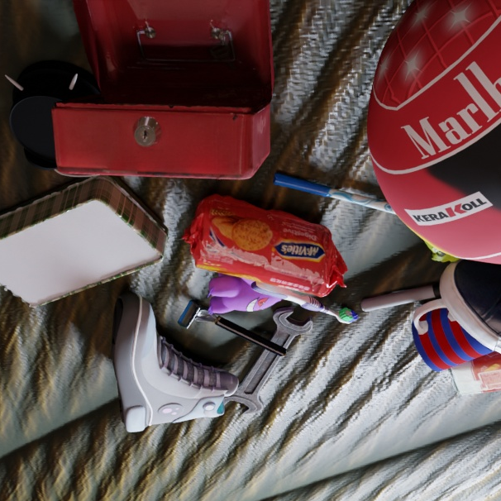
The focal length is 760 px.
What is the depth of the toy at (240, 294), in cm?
86.8
